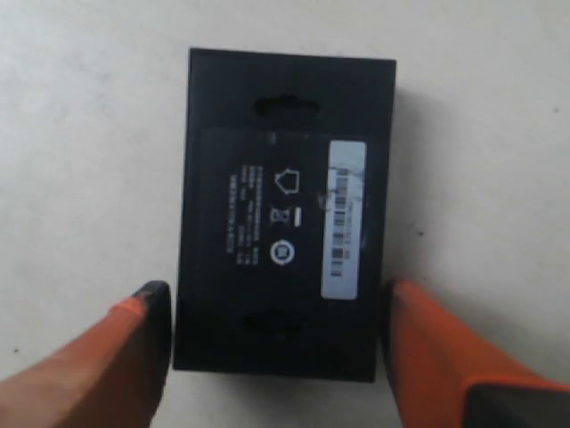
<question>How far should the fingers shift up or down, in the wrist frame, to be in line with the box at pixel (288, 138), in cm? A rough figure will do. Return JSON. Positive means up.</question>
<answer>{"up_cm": 5}</answer>
